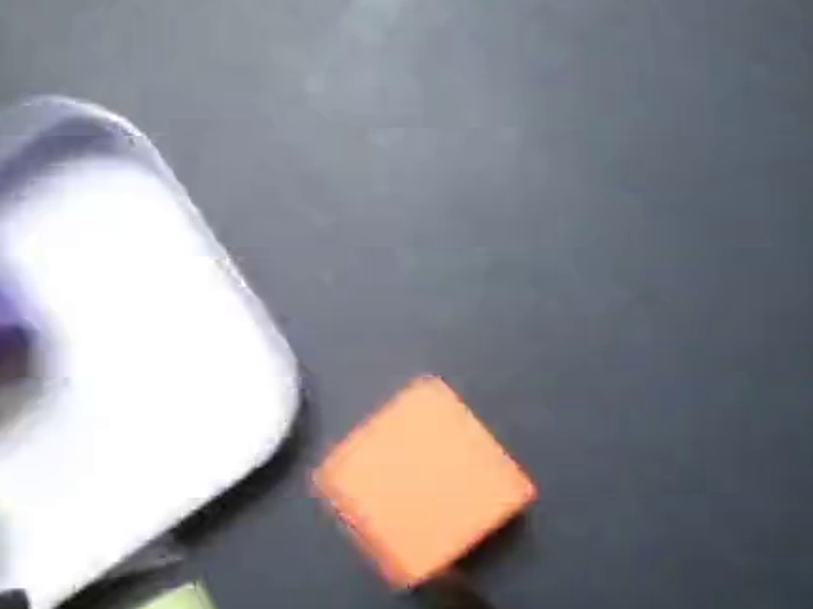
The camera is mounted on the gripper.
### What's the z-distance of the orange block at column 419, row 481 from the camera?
Its depth is about 12.3 centimetres.

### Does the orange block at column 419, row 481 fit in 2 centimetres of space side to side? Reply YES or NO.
NO

